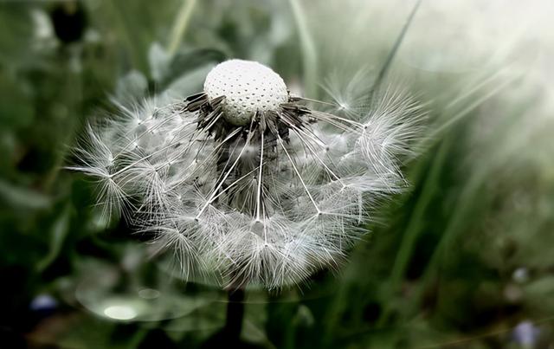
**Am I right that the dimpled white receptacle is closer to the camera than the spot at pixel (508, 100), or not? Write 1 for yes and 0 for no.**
1

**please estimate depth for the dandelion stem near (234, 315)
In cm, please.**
about 13.1 cm

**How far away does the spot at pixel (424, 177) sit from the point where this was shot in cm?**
about 16.1 cm

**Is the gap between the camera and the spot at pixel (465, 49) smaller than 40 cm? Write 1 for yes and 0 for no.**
1

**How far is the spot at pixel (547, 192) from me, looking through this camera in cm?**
about 19.5 cm

